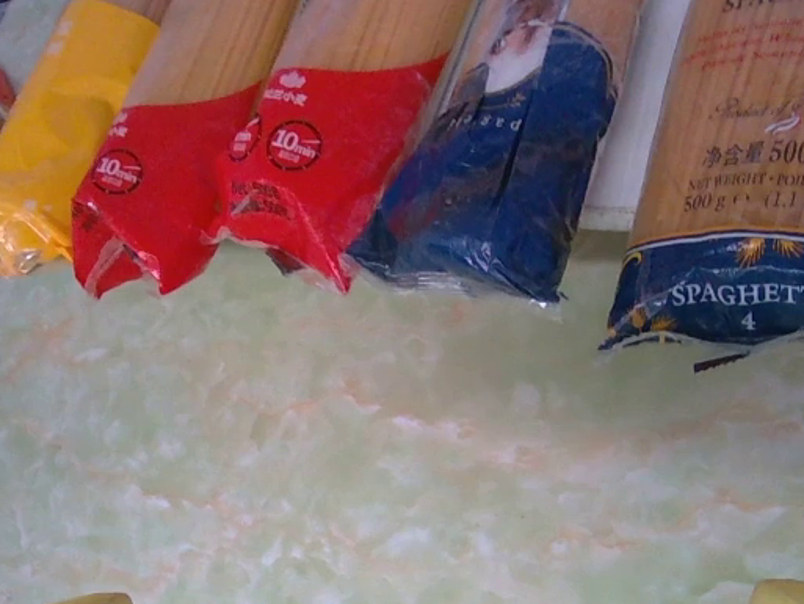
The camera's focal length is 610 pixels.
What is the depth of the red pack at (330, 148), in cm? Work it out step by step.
True size ≈ 5.5 cm
Edges: (255, 117), (388, 173)
Size in the image = √((388 - 255)² + (173 - 117)²) = 144 px
Depth = focal length × true size / size in the image = 610 × 5.5 / 144 = 23.3 cm
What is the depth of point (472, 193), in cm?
19.1
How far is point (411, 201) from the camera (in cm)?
20.9
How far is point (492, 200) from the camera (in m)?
0.190
